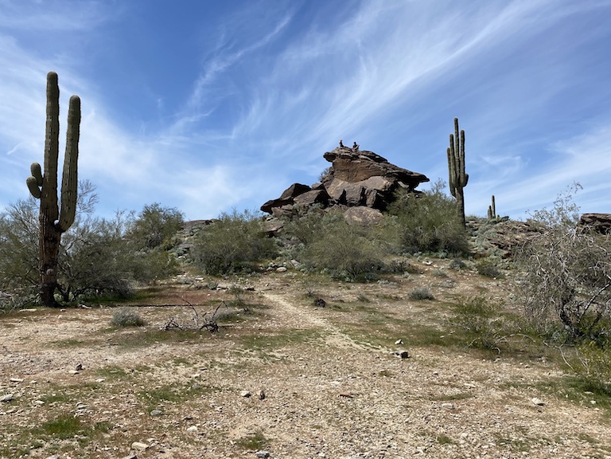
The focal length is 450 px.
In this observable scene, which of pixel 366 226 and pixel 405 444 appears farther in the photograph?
pixel 366 226

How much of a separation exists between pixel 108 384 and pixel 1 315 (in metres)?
8.36

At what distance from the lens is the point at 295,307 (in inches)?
609

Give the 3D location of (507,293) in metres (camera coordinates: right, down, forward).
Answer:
(8.11, 2.58, 17.69)

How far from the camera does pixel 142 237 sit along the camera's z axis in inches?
1278

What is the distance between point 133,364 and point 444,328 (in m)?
8.13

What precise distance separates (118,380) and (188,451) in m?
2.83

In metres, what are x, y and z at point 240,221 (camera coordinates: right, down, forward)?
(-3.97, -0.53, 28.45)

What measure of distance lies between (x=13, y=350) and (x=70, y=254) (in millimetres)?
8224

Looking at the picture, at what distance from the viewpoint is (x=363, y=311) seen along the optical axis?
14969mm

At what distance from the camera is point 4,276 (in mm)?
15817

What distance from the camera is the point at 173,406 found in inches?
262

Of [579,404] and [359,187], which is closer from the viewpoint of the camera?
[579,404]

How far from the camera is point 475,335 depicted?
36.8ft

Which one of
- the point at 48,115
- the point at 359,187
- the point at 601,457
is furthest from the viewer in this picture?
the point at 359,187

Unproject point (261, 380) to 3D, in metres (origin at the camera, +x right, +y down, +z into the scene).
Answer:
(-0.75, 2.64, 8.09)

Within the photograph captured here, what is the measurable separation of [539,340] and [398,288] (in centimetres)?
845

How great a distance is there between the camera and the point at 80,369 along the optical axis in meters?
8.07

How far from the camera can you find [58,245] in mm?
15422

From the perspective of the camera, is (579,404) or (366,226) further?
(366,226)

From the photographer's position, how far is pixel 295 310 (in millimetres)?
15059

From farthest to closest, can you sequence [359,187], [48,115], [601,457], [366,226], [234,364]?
[359,187], [366,226], [48,115], [234,364], [601,457]

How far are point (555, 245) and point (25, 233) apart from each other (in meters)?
17.1
